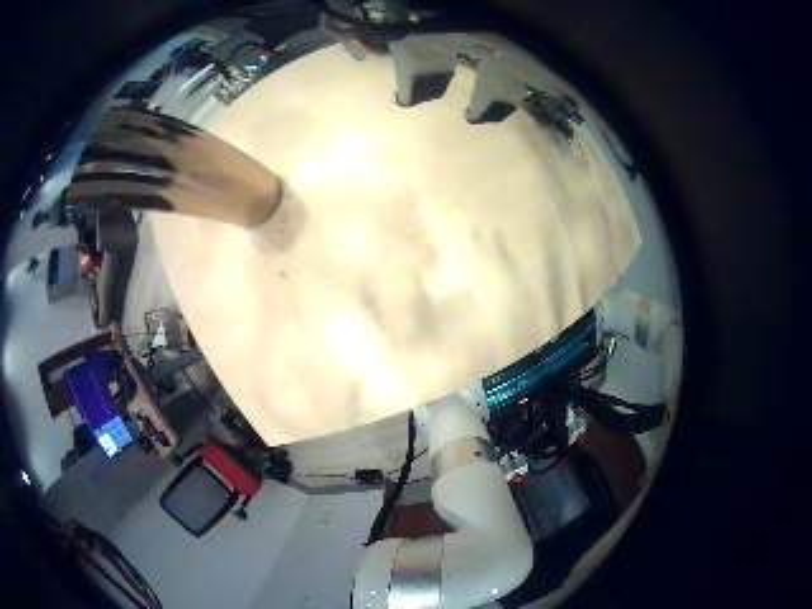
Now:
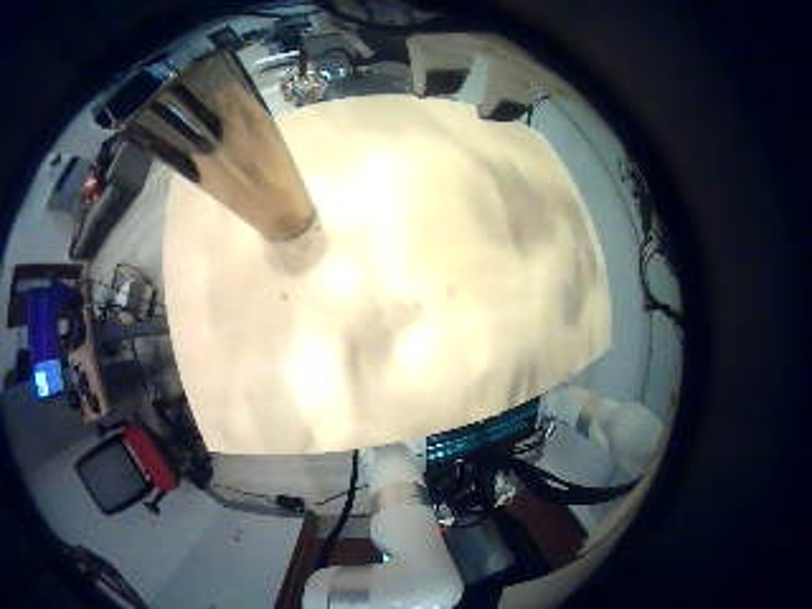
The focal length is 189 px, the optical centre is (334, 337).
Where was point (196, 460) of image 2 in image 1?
[274, 457]
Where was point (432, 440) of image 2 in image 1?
[490, 382]
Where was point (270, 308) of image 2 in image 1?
[275, 292]
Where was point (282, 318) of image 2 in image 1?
[290, 297]
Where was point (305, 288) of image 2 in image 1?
[300, 259]
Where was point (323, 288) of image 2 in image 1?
[318, 251]
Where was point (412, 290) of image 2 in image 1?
[413, 218]
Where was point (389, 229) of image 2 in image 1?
[363, 165]
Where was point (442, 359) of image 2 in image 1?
[475, 285]
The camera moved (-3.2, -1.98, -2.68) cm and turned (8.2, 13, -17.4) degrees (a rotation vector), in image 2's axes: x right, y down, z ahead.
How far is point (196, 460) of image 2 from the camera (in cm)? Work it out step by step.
In image 1: (274, 457)
Lens distortion: too large to triangulate
Depth by eye ≈ 126.5 cm
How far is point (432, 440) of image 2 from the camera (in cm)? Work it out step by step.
In image 1: (490, 382)
Lens distortion: too large to triangulate
Depth by eye ≈ 34.9 cm
